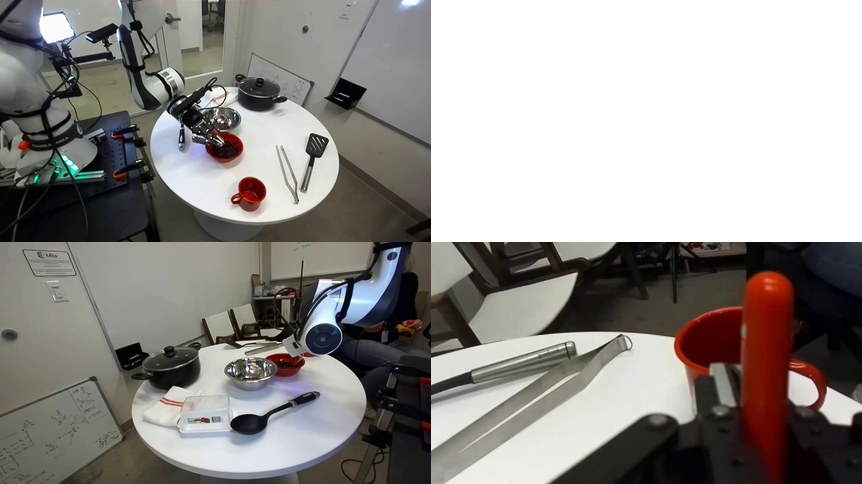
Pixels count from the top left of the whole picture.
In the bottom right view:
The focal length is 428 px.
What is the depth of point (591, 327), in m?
1.780
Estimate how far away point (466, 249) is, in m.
1.911
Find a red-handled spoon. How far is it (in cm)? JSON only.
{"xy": [766, 361], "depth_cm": 11.4}
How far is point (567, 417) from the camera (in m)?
0.430
